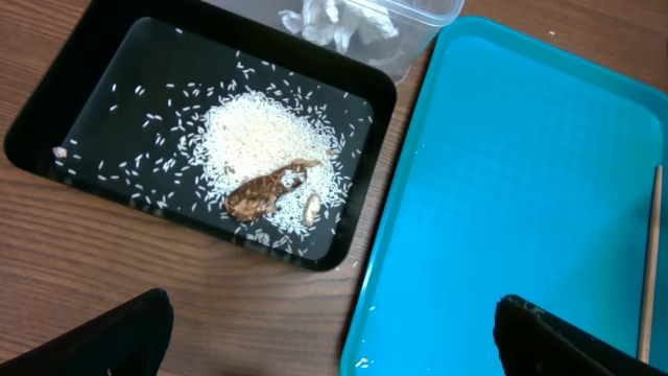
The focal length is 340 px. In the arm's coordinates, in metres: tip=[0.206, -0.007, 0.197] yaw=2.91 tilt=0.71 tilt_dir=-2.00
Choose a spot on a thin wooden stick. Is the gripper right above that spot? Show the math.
Thin wooden stick: at (645, 302)
Going straight down, the gripper lands at: (294, 282)
Error right in the picture ≈ 0.345 m
Error up in the picture ≈ -0.020 m
Picture right, in the arm's axes = (cos(yaw), sin(yaw)) = (cos(2.91), sin(2.91)) = (-0.973, 0.230)
Picture up, in the arm's axes = (-sin(yaw), cos(yaw)) = (-0.230, -0.973)
Move = error right × picture right + error up × picture up = 0.345 × (-0.973, 0.230) + (-0.020) × (-0.230, -0.973) = (-0.331, 0.099) m
Goal = tip + move = (0.206, -0.007) + (-0.331, 0.099) = (-0.125, 0.092) m
Distance to move = √((-0.331)² + 0.099²) = 0.345 m
Lined up (within 0.02 m)? 0.345 ≥ 0.02, so no
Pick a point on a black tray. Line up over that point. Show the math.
Black tray: at (126, 51)
Going straight down, the gripper lands at: (294, 282)
Error right in the picture ≈ -0.162 m
Error up in the picture ≈ 0.205 m
Picture right, in the arm's axes = (cos(yaw), sin(yaw)) = (cos(2.91), sin(2.91)) = (-0.973, 0.230)
Picture up, in the arm's axes = (-sin(yaw), cos(yaw)) = (-0.230, -0.973)
Move = error right × picture right + error up × picture up = -0.162 × (-0.973, 0.230) + 0.205 × (-0.230, -0.973) = (0.110, -0.237) m
Goal = tip + move = (0.206, -0.007) + (0.110, -0.237) = (0.316, -0.244) m
Distance to move = √(0.110² + (-0.237)²) = 0.261 m
Already lined up (within 0.02 m)? 0.261 ≥ 0.02, so no
